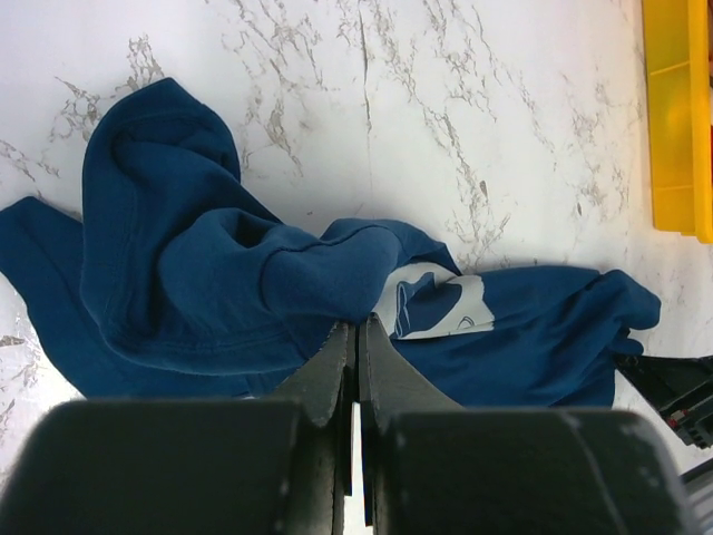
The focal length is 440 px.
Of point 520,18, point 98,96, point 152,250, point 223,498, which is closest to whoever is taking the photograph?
point 223,498

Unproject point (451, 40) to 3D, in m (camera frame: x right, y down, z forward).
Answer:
(0.074, -0.191, 0.361)

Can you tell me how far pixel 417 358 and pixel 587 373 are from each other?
20.9cm

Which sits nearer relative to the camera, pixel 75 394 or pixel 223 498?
pixel 223 498

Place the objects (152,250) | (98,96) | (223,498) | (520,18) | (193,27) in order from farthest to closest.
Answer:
(520,18) → (193,27) → (98,96) → (152,250) → (223,498)

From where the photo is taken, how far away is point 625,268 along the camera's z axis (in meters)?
0.485

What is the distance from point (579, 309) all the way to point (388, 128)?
0.253 metres

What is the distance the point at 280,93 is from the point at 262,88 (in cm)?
1.3

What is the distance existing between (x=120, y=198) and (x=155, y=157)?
0.099 feet

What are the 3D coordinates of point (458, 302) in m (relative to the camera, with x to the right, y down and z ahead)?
(0.076, 0.026, 0.349)

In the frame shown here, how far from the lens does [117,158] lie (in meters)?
0.241

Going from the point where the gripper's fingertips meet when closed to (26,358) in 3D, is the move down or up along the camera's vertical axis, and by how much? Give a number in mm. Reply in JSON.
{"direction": "down", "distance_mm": 32}

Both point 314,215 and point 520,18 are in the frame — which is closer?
point 314,215

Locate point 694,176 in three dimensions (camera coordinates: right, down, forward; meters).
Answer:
(0.340, -0.095, 0.442)

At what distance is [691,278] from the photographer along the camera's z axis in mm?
547

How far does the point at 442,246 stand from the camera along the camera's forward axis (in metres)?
0.350

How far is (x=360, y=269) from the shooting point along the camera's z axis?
0.574ft

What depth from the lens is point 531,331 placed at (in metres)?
0.399

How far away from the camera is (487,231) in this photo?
39.2 cm

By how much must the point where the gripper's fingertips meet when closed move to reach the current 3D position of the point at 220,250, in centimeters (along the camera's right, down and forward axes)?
(-6.6, -2.8, 5.7)

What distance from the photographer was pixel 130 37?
0.852ft

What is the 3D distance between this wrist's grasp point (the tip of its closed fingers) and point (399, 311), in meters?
0.171

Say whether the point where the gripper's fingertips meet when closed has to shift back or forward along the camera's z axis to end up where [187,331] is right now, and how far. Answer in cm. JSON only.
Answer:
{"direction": "forward", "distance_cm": 7.0}

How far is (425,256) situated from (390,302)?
5.8cm

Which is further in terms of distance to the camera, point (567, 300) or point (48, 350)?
point (567, 300)

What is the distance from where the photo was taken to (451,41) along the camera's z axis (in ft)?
1.186
